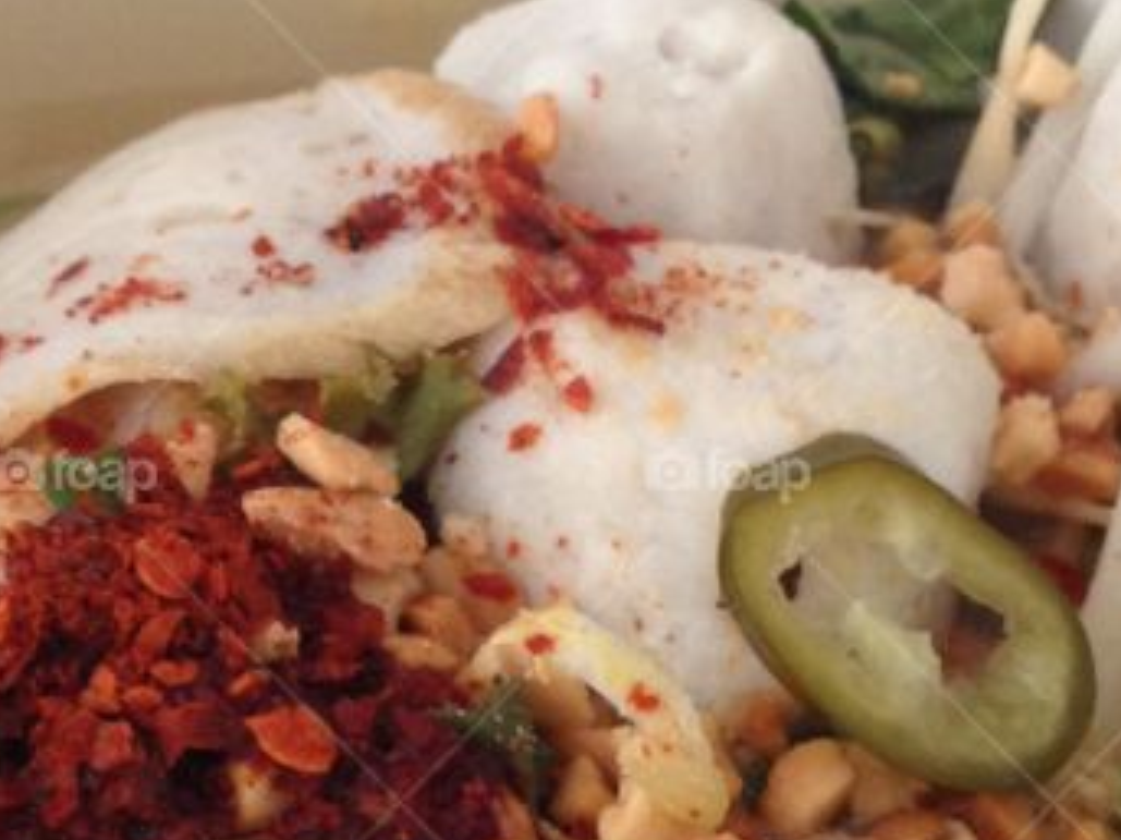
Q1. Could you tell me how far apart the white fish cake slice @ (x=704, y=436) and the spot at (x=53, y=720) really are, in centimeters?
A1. 4.5

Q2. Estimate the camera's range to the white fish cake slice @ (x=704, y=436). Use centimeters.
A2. 27.7

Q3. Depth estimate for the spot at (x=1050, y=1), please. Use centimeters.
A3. 32.2

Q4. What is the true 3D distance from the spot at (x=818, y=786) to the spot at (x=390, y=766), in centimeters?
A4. 2.7

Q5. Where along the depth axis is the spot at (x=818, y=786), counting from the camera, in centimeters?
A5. 27.2

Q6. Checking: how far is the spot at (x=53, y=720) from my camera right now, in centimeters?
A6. 26.3

